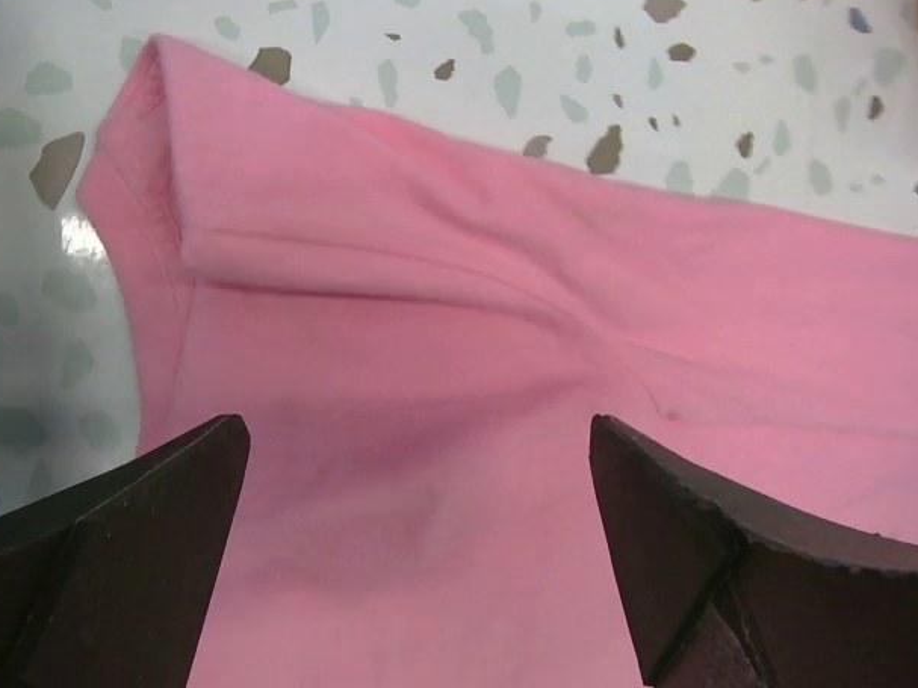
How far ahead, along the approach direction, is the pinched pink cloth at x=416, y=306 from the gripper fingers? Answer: Roughly 8.2 centimetres.
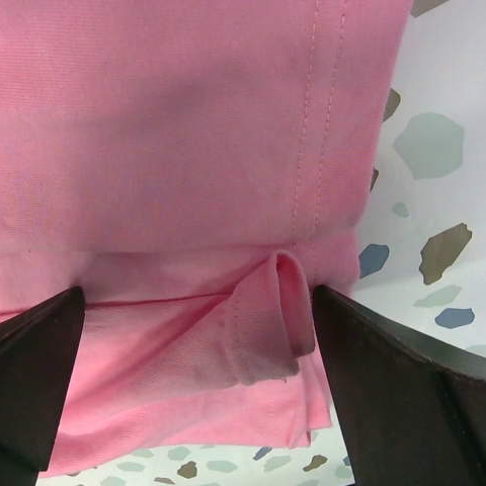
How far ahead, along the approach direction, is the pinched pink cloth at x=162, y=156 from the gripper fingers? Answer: Roughly 1.4 centimetres.
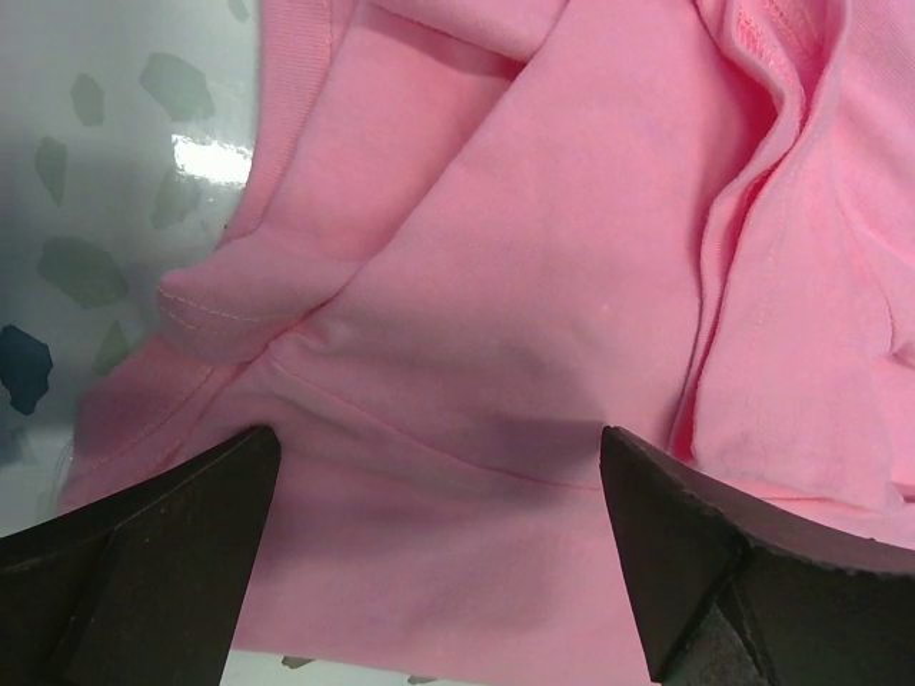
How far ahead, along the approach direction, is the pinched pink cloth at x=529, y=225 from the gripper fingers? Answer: Roughly 3.8 centimetres.
